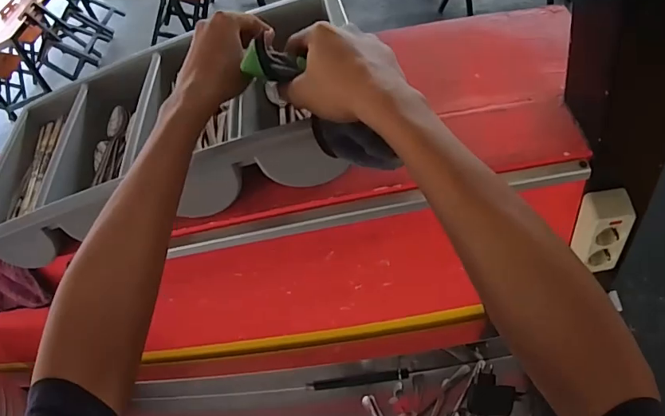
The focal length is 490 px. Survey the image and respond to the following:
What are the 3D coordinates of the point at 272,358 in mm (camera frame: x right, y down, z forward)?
(-96, 239, 752)

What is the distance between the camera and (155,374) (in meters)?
0.81

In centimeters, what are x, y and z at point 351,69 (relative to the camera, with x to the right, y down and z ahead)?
(1.3, -10.3, 35.2)

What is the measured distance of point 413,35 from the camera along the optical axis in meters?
0.63

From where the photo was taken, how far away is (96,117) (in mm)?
587

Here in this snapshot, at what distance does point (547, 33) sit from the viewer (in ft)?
1.85

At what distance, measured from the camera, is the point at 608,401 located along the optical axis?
22.4 cm

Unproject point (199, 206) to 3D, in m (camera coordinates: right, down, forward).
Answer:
(-0.133, -0.002, 0.477)

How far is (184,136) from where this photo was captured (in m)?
0.36

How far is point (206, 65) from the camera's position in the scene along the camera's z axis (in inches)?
15.57

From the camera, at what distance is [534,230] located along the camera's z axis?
26.8 centimetres

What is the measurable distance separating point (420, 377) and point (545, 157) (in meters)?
0.43

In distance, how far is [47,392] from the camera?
239 millimetres
